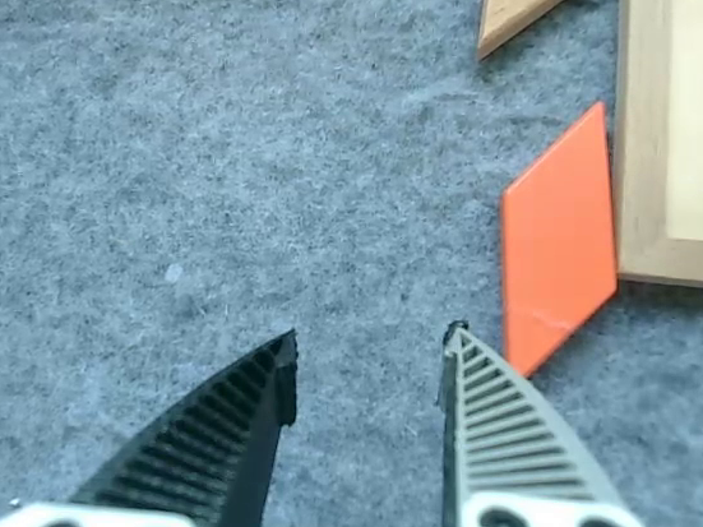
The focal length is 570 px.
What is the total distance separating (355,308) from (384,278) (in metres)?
0.011

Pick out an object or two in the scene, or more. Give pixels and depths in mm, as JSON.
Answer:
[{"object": "orange parallelogram", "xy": [559, 239], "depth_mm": 139}]

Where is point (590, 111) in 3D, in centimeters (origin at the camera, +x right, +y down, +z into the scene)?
(5.9, -3.7, 14.5)

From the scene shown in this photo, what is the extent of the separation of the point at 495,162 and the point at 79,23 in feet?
0.451

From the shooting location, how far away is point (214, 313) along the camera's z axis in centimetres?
15.6

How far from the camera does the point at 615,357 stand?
0.140 metres

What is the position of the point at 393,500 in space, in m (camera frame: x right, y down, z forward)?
(0.010, 0.057, 0.140)

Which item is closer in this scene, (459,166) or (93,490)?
(93,490)

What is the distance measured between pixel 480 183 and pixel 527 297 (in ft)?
0.112

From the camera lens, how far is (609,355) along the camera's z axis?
0.140 metres

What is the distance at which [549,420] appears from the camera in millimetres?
96

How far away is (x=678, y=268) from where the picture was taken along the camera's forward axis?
13.5cm

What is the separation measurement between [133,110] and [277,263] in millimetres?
67

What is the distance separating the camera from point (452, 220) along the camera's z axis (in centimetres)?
15.2

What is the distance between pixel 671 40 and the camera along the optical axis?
148 mm

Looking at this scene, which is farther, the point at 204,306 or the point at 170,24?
the point at 170,24

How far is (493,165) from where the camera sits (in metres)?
0.154

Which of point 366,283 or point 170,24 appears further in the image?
point 170,24
